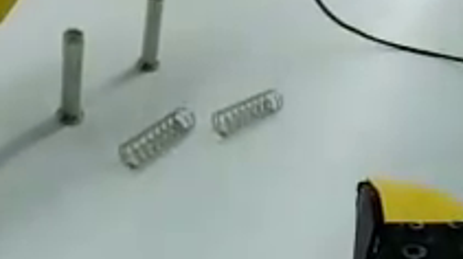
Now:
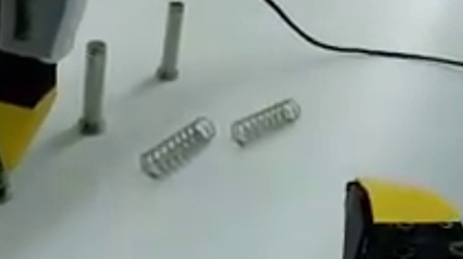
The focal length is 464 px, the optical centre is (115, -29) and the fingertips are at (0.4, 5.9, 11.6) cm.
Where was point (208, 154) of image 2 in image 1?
[188, 145]
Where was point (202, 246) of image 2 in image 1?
[182, 238]
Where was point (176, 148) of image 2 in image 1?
[155, 138]
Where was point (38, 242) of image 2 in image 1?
[22, 232]
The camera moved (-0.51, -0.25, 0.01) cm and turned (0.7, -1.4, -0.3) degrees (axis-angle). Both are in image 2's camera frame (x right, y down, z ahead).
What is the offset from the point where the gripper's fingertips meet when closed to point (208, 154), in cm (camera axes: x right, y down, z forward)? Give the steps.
In image 1: (188, 145)
Lens distortion: too large to triangulate
Estimated depth ≈ 25.5 cm
Right of the camera ≈ 5.5 cm
Down from the camera ≈ 10.8 cm
Offset = (right, down, depth) - fingertips = (5.5, 10.8, 25.5) - (0.4, 5.9, 11.6) = (5.1, 4.9, 13.9) cm
Between the fingers? no
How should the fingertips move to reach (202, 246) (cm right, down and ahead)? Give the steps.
In image 1: (182, 238)
Lens distortion: too large to triangulate
Estimated depth ≈ 18.8 cm
Right of the camera ≈ 4.1 cm
Down from the camera ≈ 13.0 cm
Offset = (right, down, depth) - fingertips = (4.1, 13.0, 18.8) - (0.4, 5.9, 11.6) = (3.7, 7.1, 7.2) cm
Between the fingers? no
